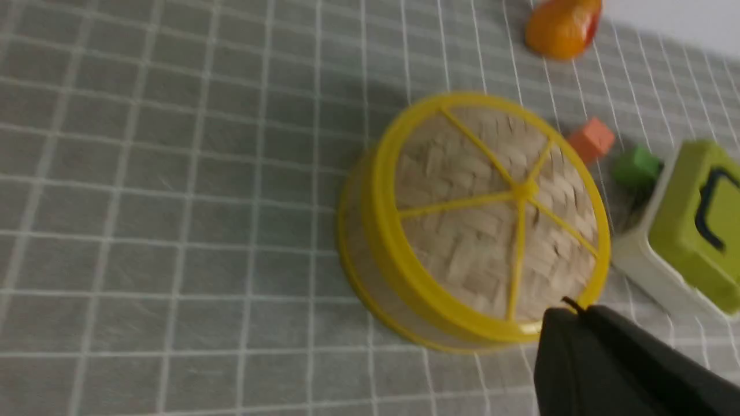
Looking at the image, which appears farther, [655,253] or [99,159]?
[655,253]

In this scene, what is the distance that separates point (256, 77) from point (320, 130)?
7.3 centimetres

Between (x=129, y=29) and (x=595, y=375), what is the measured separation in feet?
1.494

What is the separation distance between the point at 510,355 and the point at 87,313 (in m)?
0.332

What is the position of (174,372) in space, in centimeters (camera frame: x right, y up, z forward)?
(-13.0, -10.4, 34.4)

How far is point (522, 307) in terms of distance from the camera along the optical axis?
0.369 metres

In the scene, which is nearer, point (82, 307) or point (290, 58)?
point (82, 307)

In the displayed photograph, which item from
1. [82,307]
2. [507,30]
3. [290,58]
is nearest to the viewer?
[82,307]

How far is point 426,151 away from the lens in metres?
0.390

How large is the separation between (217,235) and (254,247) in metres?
0.028

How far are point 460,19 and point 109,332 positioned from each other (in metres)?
0.498

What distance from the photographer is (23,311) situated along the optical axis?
0.321 m

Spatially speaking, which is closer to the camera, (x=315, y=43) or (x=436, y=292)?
(x=436, y=292)

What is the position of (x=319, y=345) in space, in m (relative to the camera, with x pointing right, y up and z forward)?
(-0.040, -0.098, 0.391)

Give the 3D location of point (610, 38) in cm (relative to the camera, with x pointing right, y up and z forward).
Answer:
(33.7, 25.0, 74.3)

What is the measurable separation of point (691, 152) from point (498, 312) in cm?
36.3

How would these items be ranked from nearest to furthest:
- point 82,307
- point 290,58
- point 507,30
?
point 82,307
point 290,58
point 507,30

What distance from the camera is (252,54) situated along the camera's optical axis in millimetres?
473

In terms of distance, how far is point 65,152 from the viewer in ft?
1.218

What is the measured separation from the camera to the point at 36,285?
33.0 cm

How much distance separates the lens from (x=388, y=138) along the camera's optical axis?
385 mm

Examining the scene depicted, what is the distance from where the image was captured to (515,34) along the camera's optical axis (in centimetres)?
65.3

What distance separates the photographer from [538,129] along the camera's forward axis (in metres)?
0.447
